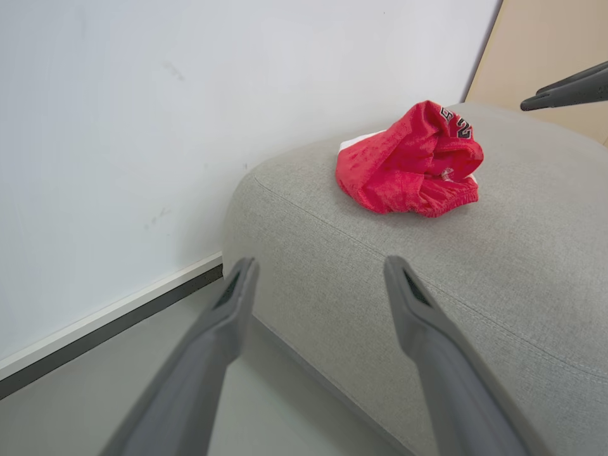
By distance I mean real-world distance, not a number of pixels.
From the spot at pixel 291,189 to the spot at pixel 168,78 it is 9.3 inches.
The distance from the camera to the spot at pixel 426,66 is 40.3 inches.
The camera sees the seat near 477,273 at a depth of 12.4 inches.
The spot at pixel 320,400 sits 20.1 inches from the camera.
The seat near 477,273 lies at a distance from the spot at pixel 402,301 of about 11.0 inches.
